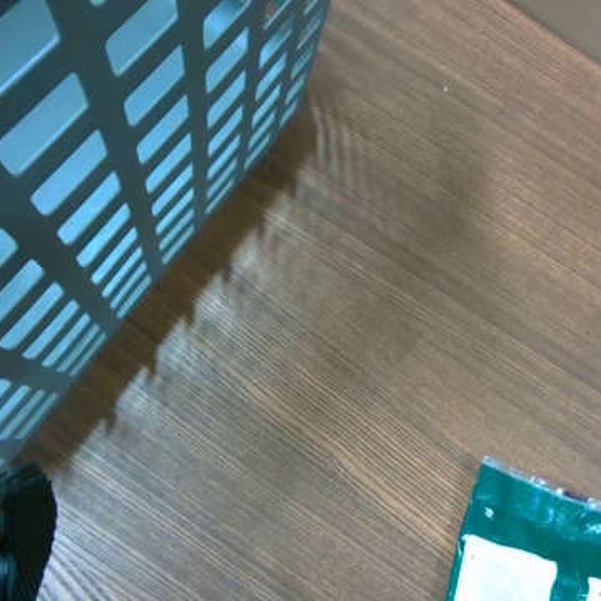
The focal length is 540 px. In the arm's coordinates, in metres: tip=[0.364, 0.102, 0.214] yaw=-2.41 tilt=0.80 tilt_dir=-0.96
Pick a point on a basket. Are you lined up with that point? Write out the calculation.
Basket: pixel (52, 184)
Where the gripper would land if lowered straight down: (283, 489)
Offset right in the picture ≈ -0.074 m
Offset up in the picture ≈ 0.079 m
Picture right, in the arm's axes = (cos(yaw), sin(yaw)) = (cos(-2.41), sin(-2.41)) = (-0.744, -0.668)
Picture up, in the arm's axes = (-sin(yaw), cos(yaw)) = (0.668, -0.744)
Move = offset right × picture right + offset up × picture up = -0.074 × (-0.744, -0.668) + 0.079 × (0.668, -0.744) = (0.108, -0.009) m
Goal = tip + move = (0.364, 0.102) + (0.108, -0.009) = (0.472, 0.093) m
Distance to move = √(0.108² + (-0.009)²) = 0.108 m
Lined up (within 0.02 m)? 0.108 ≥ 0.02, so no
